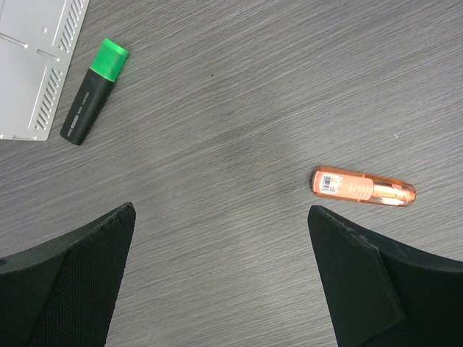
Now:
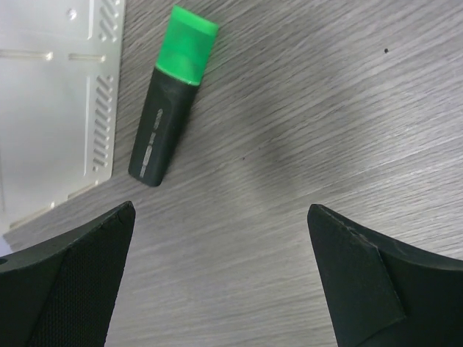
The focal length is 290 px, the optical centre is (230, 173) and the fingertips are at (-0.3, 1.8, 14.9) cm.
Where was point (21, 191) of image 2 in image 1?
out of view
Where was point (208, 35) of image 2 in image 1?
[122, 56]
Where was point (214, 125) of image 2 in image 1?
[121, 108]
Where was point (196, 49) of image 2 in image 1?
[115, 62]
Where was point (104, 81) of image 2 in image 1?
[56, 73]
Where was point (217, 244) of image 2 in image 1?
[113, 191]
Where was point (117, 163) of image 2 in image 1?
[53, 130]
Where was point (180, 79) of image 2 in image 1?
[103, 76]
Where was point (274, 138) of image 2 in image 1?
[154, 118]
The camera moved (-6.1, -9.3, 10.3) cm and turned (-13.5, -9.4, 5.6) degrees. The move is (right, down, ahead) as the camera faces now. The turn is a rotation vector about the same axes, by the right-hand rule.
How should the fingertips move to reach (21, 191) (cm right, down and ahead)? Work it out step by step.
Same point in image 1: out of view, so can't triangulate
Depth by eye ~ 13.8 cm
Right of the camera ~ -10.1 cm
Down from the camera ~ 0.9 cm
Offset = (right, down, depth) - fingertips = (-10.1, 0.9, 13.8) - (-0.3, 1.8, 14.9) = (-9.8, -0.9, -1.1) cm
Between the fingers? no
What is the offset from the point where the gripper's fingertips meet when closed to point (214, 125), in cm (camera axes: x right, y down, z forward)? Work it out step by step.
Same point in image 1: (121, 108)
Lens distortion: small
With the camera's turn undone = (121, 108) rotated by (13.5, 9.4, -5.6) degrees = (157, 46)
Parallax in y = 46 - 125 = -79 px
Pixels from centre = 46 - 173 = -127 px
Depth = (focal length * move down - pixels from centre * move ahead) / parallax = (290 * (-9.3) - (-127) * 10.3) / (-79) = (-2697 - (-1308.1)) / (-79) = -1388.9 / (-79) = 17.6 cm
Right of the camera = (x - centre x) * depth / focal length = (214 - 230) * 17.6 / 290 = -1.0 cm
Down from the camera = (y - centre y) * depth / focal length = (125 - 173) * 17.6 / 290 = -2.9 cm
Offset = (right, down, depth) - fingertips = (-1.0, -2.9, 17.6) - (-0.3, 1.8, 14.9) = (-0.7, -4.7, 2.7) cm
Between the fingers? no
